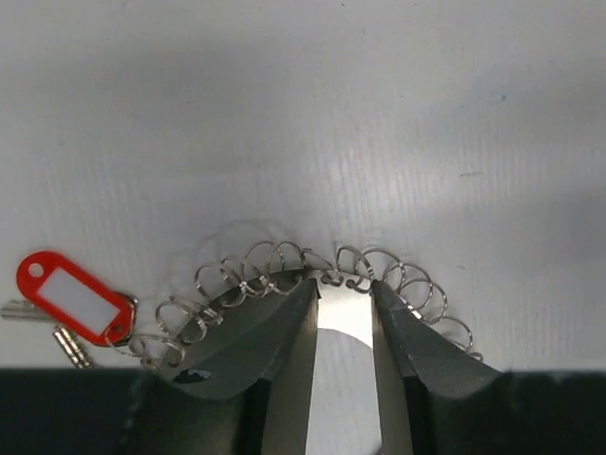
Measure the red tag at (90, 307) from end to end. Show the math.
Actual size ≈ 4.9 cm
Opposite edges: (21, 263), (128, 332)
Size in pixels = √((128 − 21)² + (332 − 263)²) = 127 px
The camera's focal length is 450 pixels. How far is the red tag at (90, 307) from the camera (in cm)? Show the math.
Depth = focal length × actual size ÷ size in pixels = 450 × 4.9 ÷ 127 = 17.4 cm
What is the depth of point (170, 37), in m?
0.171
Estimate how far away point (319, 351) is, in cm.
20.3
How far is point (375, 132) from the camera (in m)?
0.191
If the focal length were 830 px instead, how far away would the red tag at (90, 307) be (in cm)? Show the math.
Depth = focal length × actual size ÷ size in pixels = 830 × 4.9 ÷ 127 = 32.0 cm
